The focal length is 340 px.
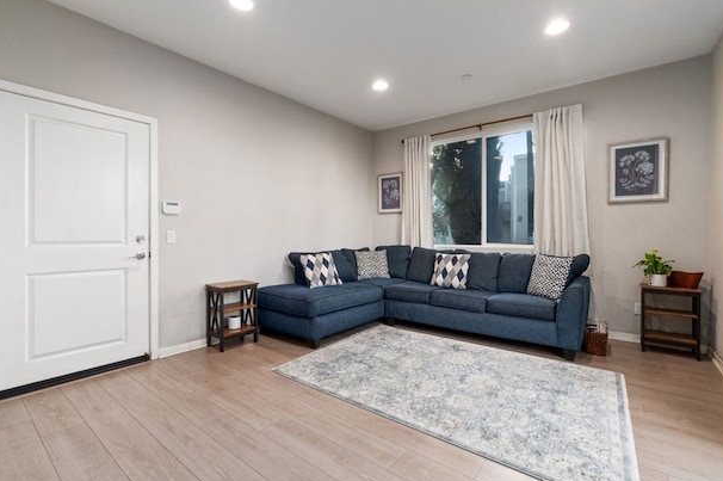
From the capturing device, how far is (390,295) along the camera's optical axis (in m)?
4.10

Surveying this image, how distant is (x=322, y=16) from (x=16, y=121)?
2.28 m

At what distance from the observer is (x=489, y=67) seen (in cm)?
341

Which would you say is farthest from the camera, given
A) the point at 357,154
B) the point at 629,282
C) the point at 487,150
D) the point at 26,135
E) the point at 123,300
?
the point at 357,154

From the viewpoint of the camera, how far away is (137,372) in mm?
2652

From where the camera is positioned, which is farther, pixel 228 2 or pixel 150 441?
pixel 228 2

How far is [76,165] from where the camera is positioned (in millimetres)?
2545

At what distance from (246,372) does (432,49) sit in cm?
322

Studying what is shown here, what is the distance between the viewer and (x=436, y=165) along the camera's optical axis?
505 centimetres

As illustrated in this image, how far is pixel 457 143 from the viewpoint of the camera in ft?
15.9

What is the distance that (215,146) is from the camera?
344cm

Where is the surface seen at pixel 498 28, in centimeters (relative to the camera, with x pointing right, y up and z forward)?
(110, 171, 274)

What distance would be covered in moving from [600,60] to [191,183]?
4.11m

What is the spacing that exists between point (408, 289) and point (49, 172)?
3.39 metres

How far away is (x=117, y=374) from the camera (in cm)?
262

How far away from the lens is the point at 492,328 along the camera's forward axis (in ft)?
11.0

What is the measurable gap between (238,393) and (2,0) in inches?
121

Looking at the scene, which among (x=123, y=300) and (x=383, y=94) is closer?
(x=123, y=300)

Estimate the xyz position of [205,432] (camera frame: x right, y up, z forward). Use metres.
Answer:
(-0.87, -1.07, 1.86)

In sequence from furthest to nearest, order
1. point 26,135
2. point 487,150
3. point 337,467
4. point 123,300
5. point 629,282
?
point 487,150 > point 629,282 > point 123,300 > point 26,135 > point 337,467

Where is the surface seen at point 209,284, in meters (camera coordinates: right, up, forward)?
(-1.52, -0.44, 3.33)

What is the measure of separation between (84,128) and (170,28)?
1.06 metres

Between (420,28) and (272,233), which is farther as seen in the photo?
(272,233)
